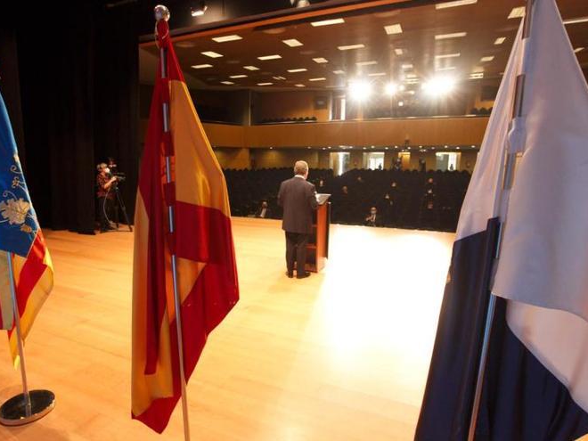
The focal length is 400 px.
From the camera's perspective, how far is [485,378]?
4.19 ft

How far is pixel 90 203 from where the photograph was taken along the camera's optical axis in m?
7.50

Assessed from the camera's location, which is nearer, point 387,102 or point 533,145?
point 533,145

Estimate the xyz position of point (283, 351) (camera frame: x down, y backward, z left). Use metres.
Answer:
(0.99, -3.04, 0.08)

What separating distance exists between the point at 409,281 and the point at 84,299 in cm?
374

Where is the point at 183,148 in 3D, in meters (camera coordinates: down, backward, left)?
(-0.29, -1.59, 0.45)

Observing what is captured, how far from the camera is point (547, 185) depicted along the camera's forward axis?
1.06 metres

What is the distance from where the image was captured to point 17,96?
21.6 ft

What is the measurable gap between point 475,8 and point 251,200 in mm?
6737

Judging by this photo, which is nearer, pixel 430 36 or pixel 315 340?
pixel 315 340

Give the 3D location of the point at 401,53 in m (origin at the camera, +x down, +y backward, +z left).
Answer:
(-4.63, -11.28, -2.94)

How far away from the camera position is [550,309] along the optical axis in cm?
119

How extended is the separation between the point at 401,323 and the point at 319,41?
26.9 ft

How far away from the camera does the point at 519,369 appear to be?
125 cm

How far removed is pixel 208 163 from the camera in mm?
1634

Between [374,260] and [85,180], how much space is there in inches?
220

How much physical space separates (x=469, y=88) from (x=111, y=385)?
17.8 m

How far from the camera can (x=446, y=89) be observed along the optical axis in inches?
637

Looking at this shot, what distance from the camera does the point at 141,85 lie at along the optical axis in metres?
15.6

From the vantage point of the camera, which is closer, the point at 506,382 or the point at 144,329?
the point at 506,382

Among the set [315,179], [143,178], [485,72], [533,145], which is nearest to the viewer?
[533,145]

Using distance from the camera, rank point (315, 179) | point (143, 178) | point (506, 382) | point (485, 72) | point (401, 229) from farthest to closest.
1. point (485, 72)
2. point (315, 179)
3. point (401, 229)
4. point (143, 178)
5. point (506, 382)

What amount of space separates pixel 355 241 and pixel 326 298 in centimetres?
326
